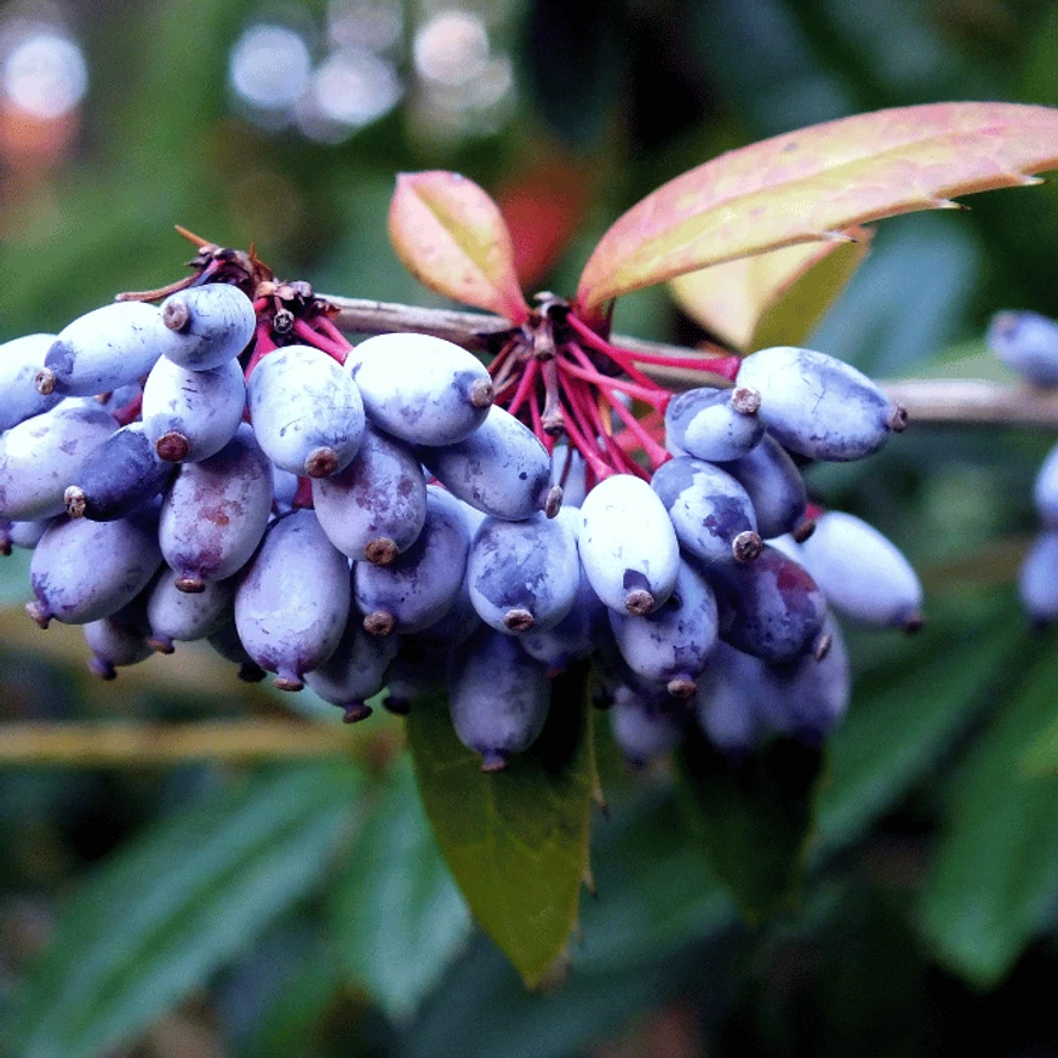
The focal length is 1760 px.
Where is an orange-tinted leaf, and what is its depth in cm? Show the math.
Location: (772, 291)
Edge pixels: (692, 318), (867, 252)
Span in pixels = √((867 - 692)² + (318 - 252)²) = 187 px
Physical span ≈ 1.3 cm
Depth = focal length · physical span / span in pixels = 1760 · 1.3 / 187 = 12.2 cm
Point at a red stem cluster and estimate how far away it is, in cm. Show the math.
Location: (590, 394)
Edge pixels: (493, 358), (663, 421)
Span in pixels = √((663 - 493)² + (421 - 358)²) = 181 px
Physical span ≈ 1.0 cm
Depth = focal length · physical span / span in pixels = 1760 · 1.0 / 181 = 9.7 cm
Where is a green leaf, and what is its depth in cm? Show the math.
Location: (514, 824)
Edge pixels: (441, 698), (538, 982)
Span in pixels = √((538 - 441)² + (982 - 698)²) = 300 px
Physical span ≈ 1.7 cm
Depth = focal length · physical span / span in pixels = 1760 · 1.7 / 300 = 10.0 cm
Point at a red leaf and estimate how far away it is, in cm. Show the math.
Location: (456, 241)
Edge pixels: (400, 175), (524, 321)
Span in pixels = √((524 - 400)² + (321 - 175)²) = 192 px
Physical span ≈ 1.2 cm
Depth = focal length · physical span / span in pixels = 1760 · 1.2 / 192 = 11.0 cm
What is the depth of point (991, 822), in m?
0.153
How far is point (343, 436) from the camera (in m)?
0.083
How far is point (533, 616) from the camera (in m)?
0.087
